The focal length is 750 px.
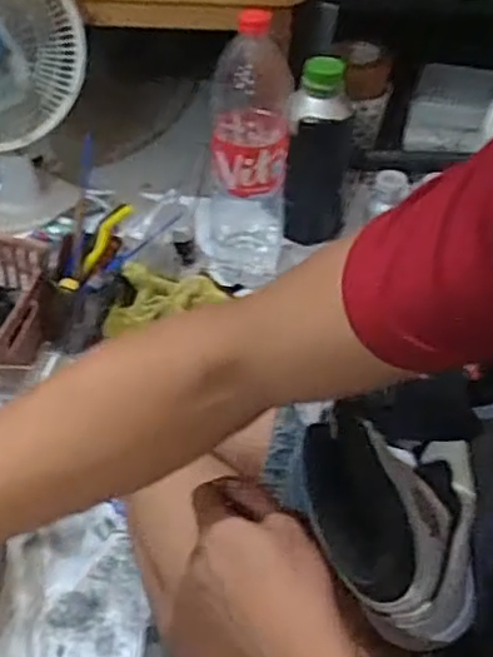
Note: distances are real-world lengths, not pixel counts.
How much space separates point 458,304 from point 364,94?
2.692 ft

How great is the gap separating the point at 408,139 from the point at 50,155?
1.717ft

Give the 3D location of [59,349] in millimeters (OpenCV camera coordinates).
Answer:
(-213, 24, 843)

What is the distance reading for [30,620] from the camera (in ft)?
2.04

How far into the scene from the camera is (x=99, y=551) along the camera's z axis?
2.109ft

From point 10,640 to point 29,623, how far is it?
1.9cm

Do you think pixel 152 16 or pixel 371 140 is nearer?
pixel 152 16

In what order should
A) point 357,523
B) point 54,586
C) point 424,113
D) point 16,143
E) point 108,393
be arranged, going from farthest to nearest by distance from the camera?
point 424,113 → point 16,143 → point 54,586 → point 357,523 → point 108,393

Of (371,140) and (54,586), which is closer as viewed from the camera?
(54,586)

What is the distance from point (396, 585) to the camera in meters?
0.42

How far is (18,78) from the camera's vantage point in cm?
84.0

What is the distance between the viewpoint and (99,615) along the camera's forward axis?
2.065 ft

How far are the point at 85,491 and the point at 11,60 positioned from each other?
1.990ft

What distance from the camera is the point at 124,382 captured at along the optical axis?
39.1cm

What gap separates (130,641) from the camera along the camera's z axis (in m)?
0.62

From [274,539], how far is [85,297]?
403 millimetres

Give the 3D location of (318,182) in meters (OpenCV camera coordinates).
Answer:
(0.090, -0.186, 0.961)

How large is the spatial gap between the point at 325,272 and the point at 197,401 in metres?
0.10

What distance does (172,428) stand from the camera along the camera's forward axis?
1.323ft

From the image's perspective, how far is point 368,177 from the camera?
1.10 metres

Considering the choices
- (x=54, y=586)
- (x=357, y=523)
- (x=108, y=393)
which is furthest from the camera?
(x=54, y=586)

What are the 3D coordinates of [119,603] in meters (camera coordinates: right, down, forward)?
(-0.107, 0.231, 0.633)

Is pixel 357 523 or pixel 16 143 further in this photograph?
pixel 16 143
